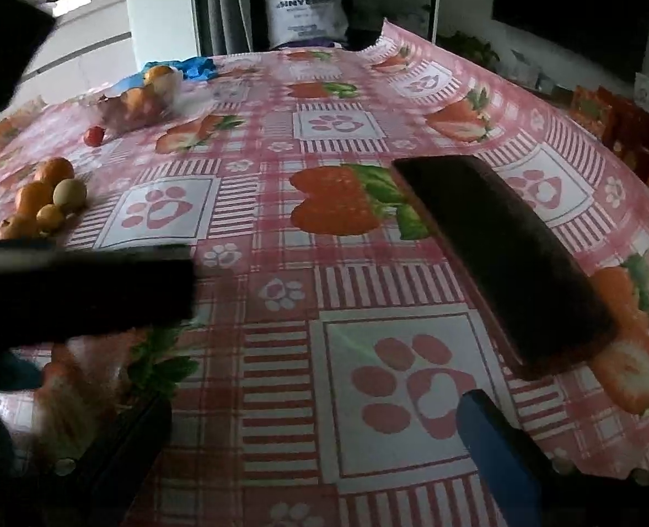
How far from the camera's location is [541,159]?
212 mm

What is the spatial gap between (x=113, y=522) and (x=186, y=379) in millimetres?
66

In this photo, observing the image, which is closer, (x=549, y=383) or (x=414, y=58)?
(x=549, y=383)

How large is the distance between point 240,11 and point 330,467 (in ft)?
4.577

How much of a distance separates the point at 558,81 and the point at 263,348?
2743 millimetres

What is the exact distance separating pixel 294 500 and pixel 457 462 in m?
0.056

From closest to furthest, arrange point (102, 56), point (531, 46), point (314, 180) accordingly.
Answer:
point (314, 180) → point (102, 56) → point (531, 46)

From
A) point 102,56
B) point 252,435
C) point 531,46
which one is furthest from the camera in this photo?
point 531,46

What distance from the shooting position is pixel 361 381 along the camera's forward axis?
11.7 centimetres

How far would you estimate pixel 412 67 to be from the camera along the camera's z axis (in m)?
0.423

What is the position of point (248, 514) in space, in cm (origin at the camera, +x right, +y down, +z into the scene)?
(-2.3, 7.7, 8.1)

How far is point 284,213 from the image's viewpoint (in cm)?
18.8

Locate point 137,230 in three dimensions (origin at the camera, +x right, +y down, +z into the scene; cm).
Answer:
(-11.0, -2.2, 17.9)

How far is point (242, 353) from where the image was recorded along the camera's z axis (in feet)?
0.409

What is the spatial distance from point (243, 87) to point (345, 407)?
0.412m

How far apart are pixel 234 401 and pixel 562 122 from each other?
26.4 centimetres

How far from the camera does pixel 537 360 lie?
0.112 meters

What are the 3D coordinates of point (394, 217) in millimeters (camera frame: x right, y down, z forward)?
(39, -26, 188)

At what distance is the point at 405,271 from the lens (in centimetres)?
15.8

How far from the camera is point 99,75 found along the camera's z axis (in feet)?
3.608

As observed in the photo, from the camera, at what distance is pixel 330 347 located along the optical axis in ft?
0.420

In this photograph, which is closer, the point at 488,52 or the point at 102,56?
the point at 102,56
